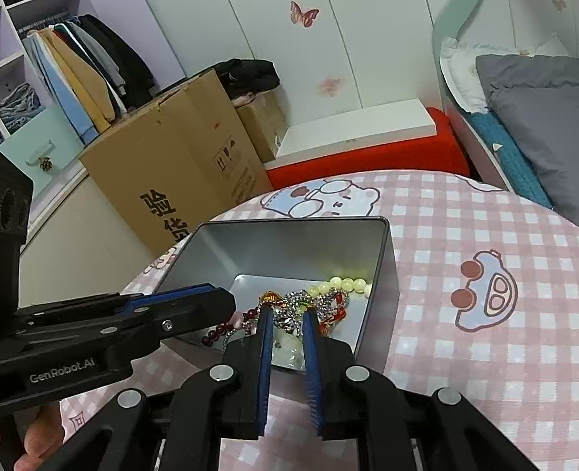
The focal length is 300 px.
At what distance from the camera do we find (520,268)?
0.165m

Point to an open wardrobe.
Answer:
(41, 56)

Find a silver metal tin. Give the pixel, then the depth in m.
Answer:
[235,245], 0.227 m

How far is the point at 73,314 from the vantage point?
0.129m

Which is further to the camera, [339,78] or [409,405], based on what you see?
[339,78]

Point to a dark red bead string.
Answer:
[226, 328]

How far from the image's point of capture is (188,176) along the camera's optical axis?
0.780 metres

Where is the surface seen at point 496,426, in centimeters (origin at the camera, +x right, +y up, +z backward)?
(11.1, -10.0, -10.6)

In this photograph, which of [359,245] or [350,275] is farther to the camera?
[350,275]

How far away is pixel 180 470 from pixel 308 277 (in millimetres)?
187

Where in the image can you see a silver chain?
(294, 308)

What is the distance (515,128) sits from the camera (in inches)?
24.69

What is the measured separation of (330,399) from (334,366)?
1.3 centimetres

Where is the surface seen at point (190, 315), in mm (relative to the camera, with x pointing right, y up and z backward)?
(-45, -36, -128)

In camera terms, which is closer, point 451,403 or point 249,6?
point 451,403

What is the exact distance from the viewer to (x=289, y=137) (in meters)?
1.267

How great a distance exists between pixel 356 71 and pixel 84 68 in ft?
3.639

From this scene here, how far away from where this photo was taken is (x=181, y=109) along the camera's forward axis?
2.280 ft

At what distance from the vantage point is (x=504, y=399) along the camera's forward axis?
4.51 inches

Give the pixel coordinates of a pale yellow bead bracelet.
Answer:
(347, 284)

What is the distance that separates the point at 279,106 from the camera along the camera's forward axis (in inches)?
50.29

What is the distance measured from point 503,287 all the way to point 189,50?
1450 millimetres

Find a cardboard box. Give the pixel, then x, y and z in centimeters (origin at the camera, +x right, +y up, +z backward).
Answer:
[178,164], at (-29.8, 19.3, -75.3)
